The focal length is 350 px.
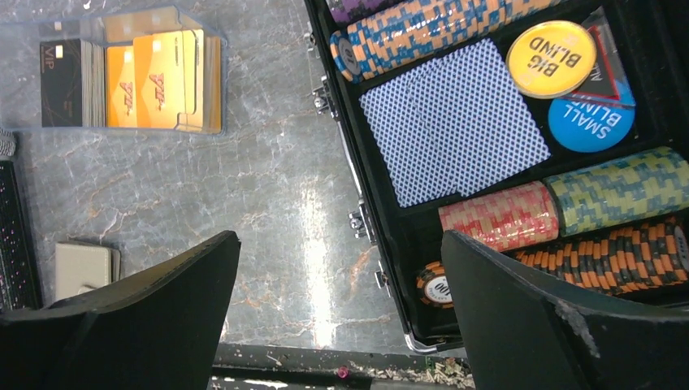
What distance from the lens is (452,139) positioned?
9.58 inches

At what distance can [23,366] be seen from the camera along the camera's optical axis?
2.10 inches

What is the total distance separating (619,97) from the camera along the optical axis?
218mm

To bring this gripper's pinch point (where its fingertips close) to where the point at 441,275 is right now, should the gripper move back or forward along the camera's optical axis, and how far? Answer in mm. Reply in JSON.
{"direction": "forward", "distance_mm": 98}

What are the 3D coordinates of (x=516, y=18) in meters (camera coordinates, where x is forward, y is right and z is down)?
(0.228, 0.114, -0.117)

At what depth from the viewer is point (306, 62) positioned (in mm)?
298

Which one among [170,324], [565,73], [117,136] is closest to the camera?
[170,324]

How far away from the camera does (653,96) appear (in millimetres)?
211

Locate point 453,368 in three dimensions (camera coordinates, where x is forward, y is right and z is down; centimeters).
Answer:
(28.3, 9.0, 14.0)

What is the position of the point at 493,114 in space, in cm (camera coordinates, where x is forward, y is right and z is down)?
(23.6, 10.2, -5.5)

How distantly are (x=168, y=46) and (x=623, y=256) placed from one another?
0.378 meters

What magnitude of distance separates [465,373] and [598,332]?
259 mm

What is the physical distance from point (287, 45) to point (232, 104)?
0.236 ft

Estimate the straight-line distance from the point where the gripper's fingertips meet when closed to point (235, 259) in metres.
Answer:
0.044

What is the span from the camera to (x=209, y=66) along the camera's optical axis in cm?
30.7

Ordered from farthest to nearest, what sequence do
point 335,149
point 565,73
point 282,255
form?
point 282,255
point 335,149
point 565,73

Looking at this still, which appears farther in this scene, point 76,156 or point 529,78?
point 76,156

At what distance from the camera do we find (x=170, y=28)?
332 millimetres

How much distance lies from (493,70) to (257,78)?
194 mm

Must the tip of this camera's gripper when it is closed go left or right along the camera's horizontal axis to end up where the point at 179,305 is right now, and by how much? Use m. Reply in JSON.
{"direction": "left", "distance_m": 0.043}

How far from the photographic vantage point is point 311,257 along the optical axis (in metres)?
0.308

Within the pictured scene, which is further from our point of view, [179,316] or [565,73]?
[565,73]

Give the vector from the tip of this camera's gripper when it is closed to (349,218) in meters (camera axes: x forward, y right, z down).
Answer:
(0.146, 0.007, 0.002)

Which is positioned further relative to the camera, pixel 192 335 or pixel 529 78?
pixel 529 78

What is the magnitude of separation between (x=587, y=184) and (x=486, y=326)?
0.507 ft

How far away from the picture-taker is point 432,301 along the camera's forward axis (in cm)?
25.9

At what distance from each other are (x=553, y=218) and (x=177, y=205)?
0.319 metres
